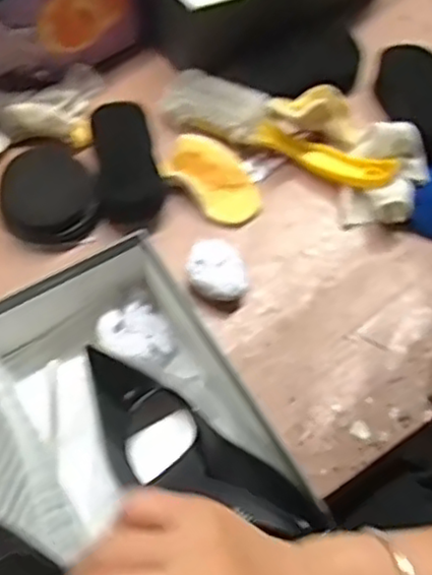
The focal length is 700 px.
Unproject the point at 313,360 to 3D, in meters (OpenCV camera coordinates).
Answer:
(0.079, 0.060, 0.583)

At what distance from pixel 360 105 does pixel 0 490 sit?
51.2 centimetres

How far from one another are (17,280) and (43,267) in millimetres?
26

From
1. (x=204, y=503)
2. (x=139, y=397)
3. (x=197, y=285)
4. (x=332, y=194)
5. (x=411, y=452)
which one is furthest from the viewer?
(x=411, y=452)

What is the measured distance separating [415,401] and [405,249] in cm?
14.3

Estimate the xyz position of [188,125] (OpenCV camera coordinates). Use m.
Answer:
(-0.027, -0.155, 0.676)

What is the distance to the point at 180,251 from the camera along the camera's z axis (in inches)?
25.19

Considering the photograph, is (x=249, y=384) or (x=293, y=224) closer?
(x=249, y=384)

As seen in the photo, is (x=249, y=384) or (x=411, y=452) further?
(x=411, y=452)

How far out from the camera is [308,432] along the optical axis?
0.570m

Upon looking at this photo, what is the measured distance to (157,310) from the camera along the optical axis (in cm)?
58.9

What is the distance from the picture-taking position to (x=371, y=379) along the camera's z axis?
592 mm

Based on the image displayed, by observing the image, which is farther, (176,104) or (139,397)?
(176,104)

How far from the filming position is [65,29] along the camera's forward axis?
2.113 ft

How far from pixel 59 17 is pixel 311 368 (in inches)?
15.16

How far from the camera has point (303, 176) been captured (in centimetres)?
67.9

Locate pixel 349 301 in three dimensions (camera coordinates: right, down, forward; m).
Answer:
(0.115, 0.013, 0.622)

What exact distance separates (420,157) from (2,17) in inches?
15.02

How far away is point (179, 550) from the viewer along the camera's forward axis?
0.887ft

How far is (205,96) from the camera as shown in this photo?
2.207 ft

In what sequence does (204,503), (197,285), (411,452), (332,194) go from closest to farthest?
(204,503)
(197,285)
(332,194)
(411,452)

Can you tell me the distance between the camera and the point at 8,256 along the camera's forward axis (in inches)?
24.45

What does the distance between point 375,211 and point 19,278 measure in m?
0.326
